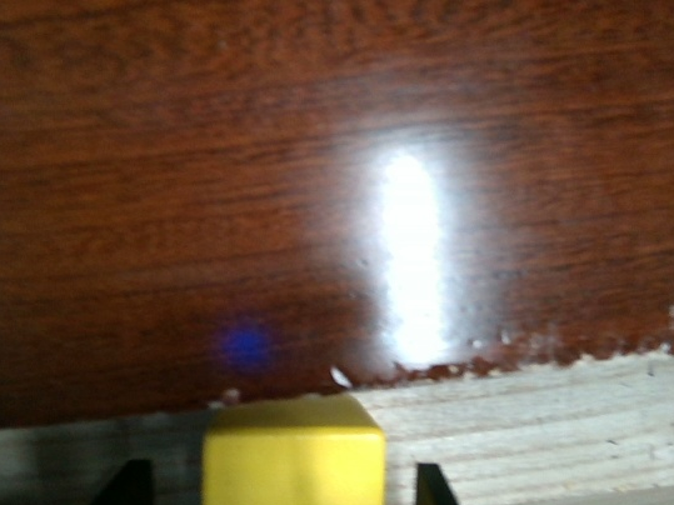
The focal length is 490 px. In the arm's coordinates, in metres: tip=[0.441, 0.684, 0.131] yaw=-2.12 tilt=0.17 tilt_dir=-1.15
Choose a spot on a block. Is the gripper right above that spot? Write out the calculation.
Block: pixel (294, 501)
Where the gripper would land: (288, 478)
Gap right in the image ~ 0.000 m
Gap up in the image ~ 0.005 m, ignoring height (the point only appears below the landing spot because of the viewpoint)
Image right, in the arm's axes = (cos(yaw), sin(yaw)) = (cos(-2.12), sin(-2.12)) = (-0.522, -0.853)
Image up, in the arm's axes = (-sin(yaw), cos(yaw)) = (0.853, -0.522)
Move = gap right * image right + gap up * image up = 0.000 * (-0.522, -0.853) + 0.005 * (0.853, -0.522) = (0.004, -0.003) m
Goal = tip + move = (0.441, 0.684) + (0.004, -0.003) = (0.445, 0.681) m
Length of the move = sqrt(0.004**2 + (-0.003)**2) = 0.005 m
Lined up (within 0.02 m)? 0.005 < 0.02, so yes
